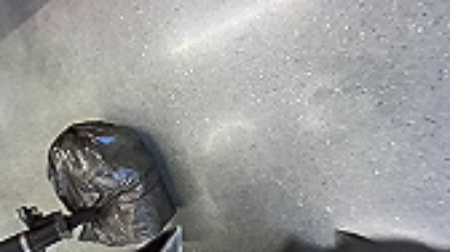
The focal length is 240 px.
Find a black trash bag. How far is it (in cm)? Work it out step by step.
Location: (105, 178)
Edges: (67, 206), (154, 160)
Span in pixels = √((154 − 67)² + (206 − 160)²) = 98 px
Actual span ≈ 25.2 cm
Distance = focal length × actual span / span in pixels = 240 × 25.2 / 98 = 61.7 cm
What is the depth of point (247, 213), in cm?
58.8
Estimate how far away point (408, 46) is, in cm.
41.2
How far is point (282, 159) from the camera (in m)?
0.533
